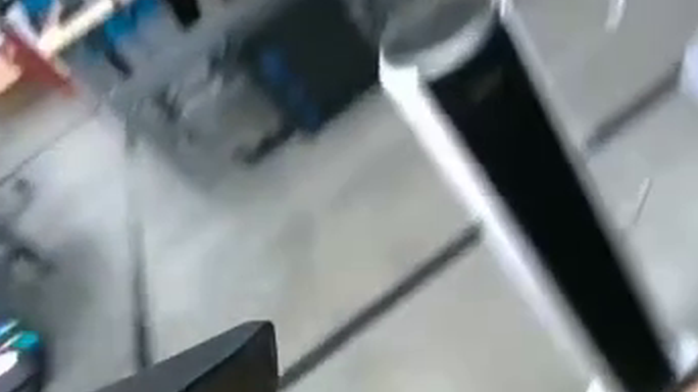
[INFO] camera range to the spot at pixel <35, 199>: 430 cm
[INFO] the spot at pixel <492, 74> depth from viewpoint: 72 cm
[INFO] farther item, the spot at pixel <31, 115> vs the spot at pixel <23, 374>: The spot at pixel <31, 115>
[INFO] distance camera to the spot at pixel <401, 154>: 242 cm
[INFO] distance the spot at pixel <35, 199> to the spot at pixel <31, 115>: 53 cm
[INFO] the spot at pixel <201, 113> depth: 359 cm
[INFO] range to the spot at pixel <7, 166>: 435 cm
